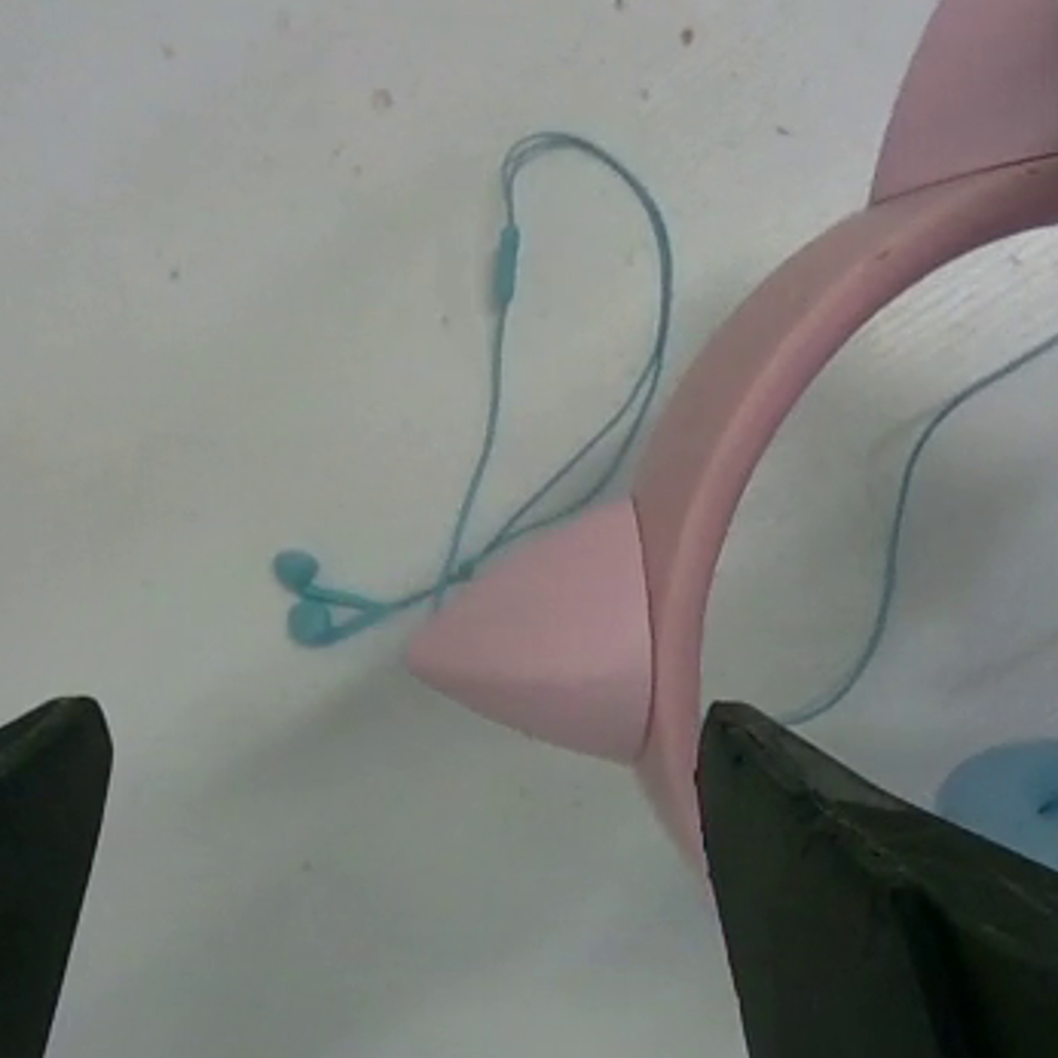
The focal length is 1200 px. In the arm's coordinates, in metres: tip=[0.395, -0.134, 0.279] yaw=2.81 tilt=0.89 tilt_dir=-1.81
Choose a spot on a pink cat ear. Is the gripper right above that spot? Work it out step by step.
Pink cat ear: pixel (1007, 87)
Going straight down, the gripper lands at: (457, 683)
Offset right in the picture: about 0.095 m
Offset up in the picture: about 0.100 m
Picture right, in the arm's axes = (cos(yaw), sin(yaw)) = (cos(2.81), sin(2.81)) = (-0.946, 0.326)
Picture up, in the arm's axes = (-sin(yaw), cos(yaw)) = (-0.326, -0.946)
Move = offset right * picture right + offset up * picture up = 0.095 * (-0.946, 0.326) + 0.100 * (-0.326, -0.946) = (-0.122, -0.064) m
New position = tip + move = (0.395, -0.134) + (-0.122, -0.064) = (0.273, -0.198) m
Length of the move = sqrt((-0.122)^2 + (-0.064)^2) = 0.138 m
Lined up (within 0.02 m)? 0.138 >= 0.02, so no
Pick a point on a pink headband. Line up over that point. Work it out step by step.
Pink headband: pixel (573, 640)
Going straight down, the gripper lands at: (457, 683)
Offset right in the picture: about 0.021 m
Offset up in the picture: about 0.008 m
Picture right, in the arm's axes = (cos(yaw), sin(yaw)) = (cos(2.81), sin(2.81)) = (-0.946, 0.326)
Picture up, in the arm's axes = (-sin(yaw), cos(yaw)) = (-0.326, -0.946)
Move = offset right * picture right + offset up * picture up = 0.021 * (-0.946, 0.326) + 0.008 * (-0.326, -0.946) = (-0.022, -0.001) m
New position = tip + move = (0.395, -0.134) + (-0.022, -0.001) = (0.373, -0.135) m
Length of the move = sqrt((-0.022)^2 + (-0.001)^2) = 0.022 m
Lined up before moving (within 0.02 m)? 0.022 >= 0.02, so no
